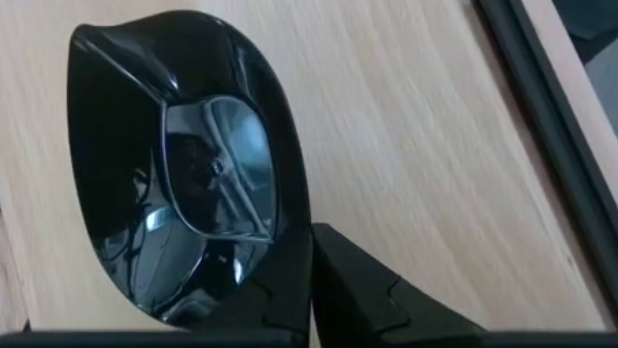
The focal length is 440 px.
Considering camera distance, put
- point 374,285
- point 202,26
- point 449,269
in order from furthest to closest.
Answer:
point 449,269 > point 202,26 > point 374,285

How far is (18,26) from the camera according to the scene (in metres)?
0.177

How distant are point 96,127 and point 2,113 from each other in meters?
0.088

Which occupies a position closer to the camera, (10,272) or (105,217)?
(105,217)

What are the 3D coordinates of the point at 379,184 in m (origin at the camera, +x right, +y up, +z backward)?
(0.025, -0.004, -0.159)

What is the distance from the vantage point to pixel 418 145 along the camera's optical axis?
15.9 centimetres

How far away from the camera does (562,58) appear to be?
0.284m

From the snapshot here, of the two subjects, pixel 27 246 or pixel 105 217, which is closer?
pixel 105 217

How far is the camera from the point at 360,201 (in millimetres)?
160

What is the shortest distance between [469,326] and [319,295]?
0.110 feet

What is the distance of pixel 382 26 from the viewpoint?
0.163m

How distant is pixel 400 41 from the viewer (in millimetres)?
162

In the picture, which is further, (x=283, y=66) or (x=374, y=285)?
(x=283, y=66)

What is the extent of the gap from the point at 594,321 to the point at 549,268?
0.021 metres

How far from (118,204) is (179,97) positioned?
1.41 inches

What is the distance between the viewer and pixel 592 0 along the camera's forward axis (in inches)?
26.83

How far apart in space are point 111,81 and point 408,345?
104 mm

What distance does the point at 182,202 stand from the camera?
118 mm

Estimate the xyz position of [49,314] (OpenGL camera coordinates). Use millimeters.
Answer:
(-103, -56, -167)

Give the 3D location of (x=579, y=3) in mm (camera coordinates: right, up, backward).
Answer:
(396, 252, -682)

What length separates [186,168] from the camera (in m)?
0.117

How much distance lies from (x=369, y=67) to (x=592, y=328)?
11.3 centimetres

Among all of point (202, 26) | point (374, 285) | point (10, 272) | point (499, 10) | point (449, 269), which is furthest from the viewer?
point (10, 272)
